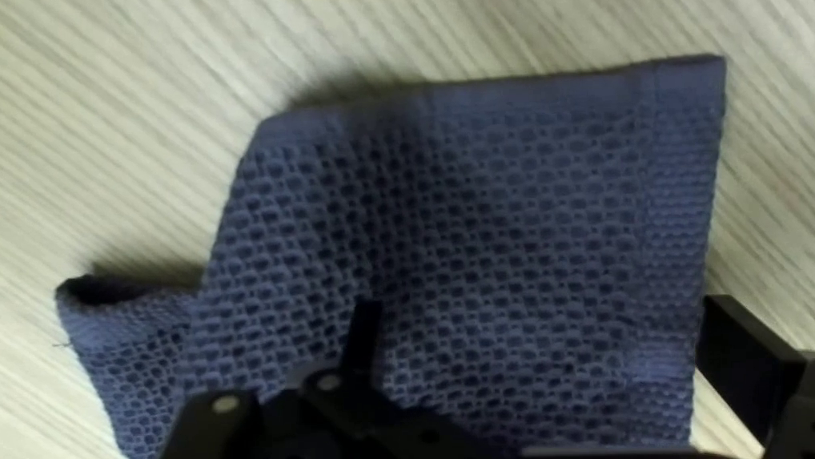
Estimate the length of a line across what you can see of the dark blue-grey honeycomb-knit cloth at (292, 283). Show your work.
Actual size ≈ 19.0 cm
Endpoints: (58, 302), (706, 250)
Apparent size = sqrt((706 - 58)^2 + (302 - 250)^2) = 650 px
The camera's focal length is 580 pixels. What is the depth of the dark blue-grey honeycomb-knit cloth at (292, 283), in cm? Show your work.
Distance = focal length * actual size / apparent size = 580 * 19.0 / 650 = 17.0 cm
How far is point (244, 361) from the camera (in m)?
0.160
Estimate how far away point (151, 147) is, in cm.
17.0
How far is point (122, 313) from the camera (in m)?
0.177
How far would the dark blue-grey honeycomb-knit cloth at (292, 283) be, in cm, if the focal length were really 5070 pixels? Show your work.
Distance = focal length * actual size / apparent size = 5070 * 19.0 / 650 = 148.2 cm
